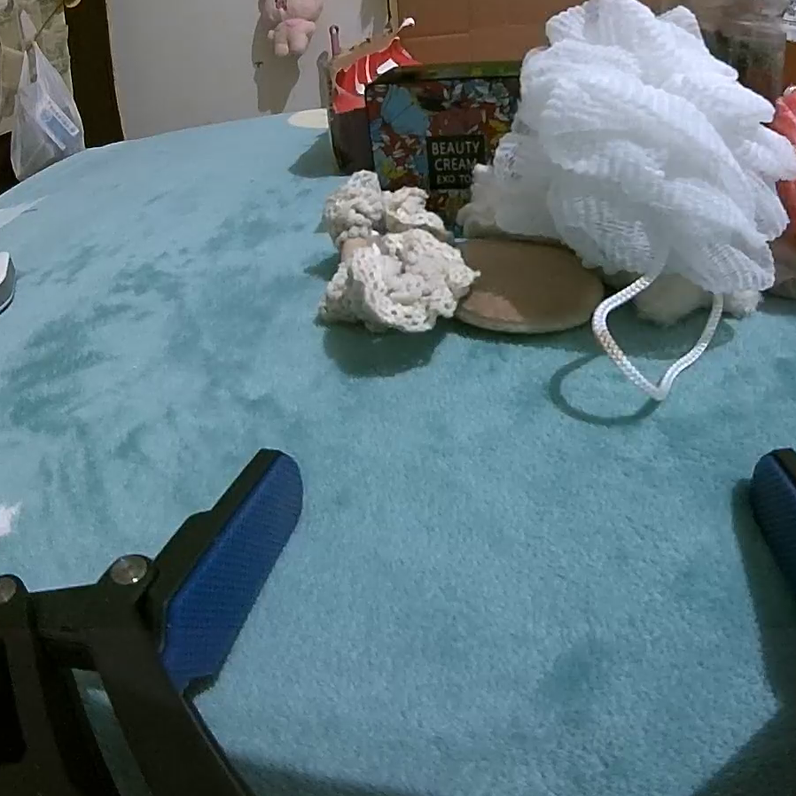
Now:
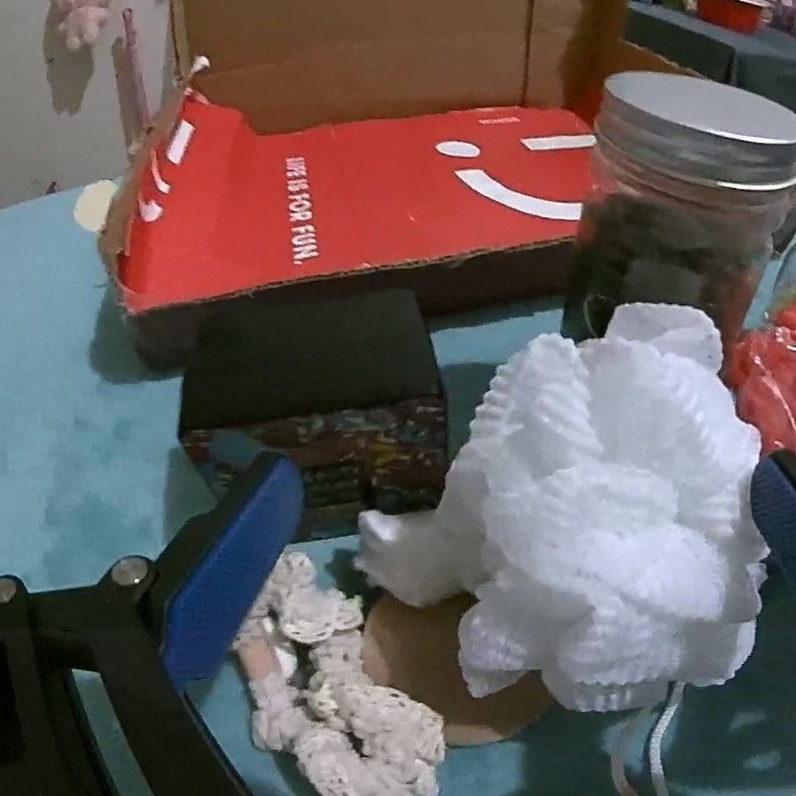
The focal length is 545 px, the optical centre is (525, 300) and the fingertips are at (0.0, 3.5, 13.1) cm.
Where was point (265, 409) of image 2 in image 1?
[427, 77]
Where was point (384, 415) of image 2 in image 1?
[501, 88]
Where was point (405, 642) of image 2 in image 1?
[485, 256]
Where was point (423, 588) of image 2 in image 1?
[505, 210]
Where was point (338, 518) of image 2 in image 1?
[461, 199]
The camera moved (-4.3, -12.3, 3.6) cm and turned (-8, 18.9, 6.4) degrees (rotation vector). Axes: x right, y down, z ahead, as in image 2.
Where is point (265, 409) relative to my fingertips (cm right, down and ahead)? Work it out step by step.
In image 1: (427, 77)
Lens distortion: too large to triangulate
Depth: about 11.4 cm
Right of the camera: about -6.0 cm
Down from the camera: about 2.5 cm
Offset = (right, down, depth) - fingertips = (-6.0, 2.5, 11.4) - (0.0, 3.5, 13.1) = (-6.0, -1.0, -1.7) cm
Between the fingers? no
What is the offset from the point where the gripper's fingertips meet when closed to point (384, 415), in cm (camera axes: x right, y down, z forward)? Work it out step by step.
In image 1: (501, 88)
Lens distortion: small
With the camera's turn undone = (501, 88) rotated by (8, -18.9, -6.4) degrees = (269, -13)
Disparity in y = -13 - 415 = -428 px
Pixels from centre = -13 - 300 = -313 px
Depth = (focal length * move down - pixels from centre * move ahead) / disparity = (545 * (-12.3) - (-313) * 3.6) / (-428) = (-6703.5 - (-1126.8)) / (-428) = -5576.7 / (-428) = 13.0 cm
Right of the camera = (x - centre x) * depth / focal length = (384 - 525) * 13.0 / 545 = -3.4 cm
Down from the camera = (y - centre y) * depth / focal length = (415 - 300) * 13.0 / 545 = 2.7 cm
Offset = (right, down, depth) - fingertips = (-3.4, 2.7, 13.0) - (0.0, 3.5, 13.1) = (-3.4, -0.8, -0.1) cm
Between the fingers? maybe
